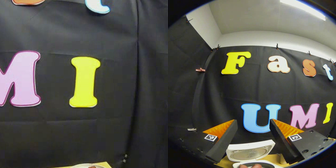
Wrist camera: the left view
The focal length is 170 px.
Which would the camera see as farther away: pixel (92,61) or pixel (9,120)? pixel (92,61)
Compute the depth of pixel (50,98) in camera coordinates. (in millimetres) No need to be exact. about 818 mm
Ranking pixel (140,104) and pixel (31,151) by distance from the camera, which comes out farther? pixel (140,104)
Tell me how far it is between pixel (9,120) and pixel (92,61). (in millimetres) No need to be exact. about 550 mm
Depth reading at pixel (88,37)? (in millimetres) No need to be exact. about 906 mm
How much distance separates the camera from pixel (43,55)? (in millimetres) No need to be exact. about 820 mm
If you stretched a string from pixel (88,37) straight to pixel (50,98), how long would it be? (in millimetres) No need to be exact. about 434 mm
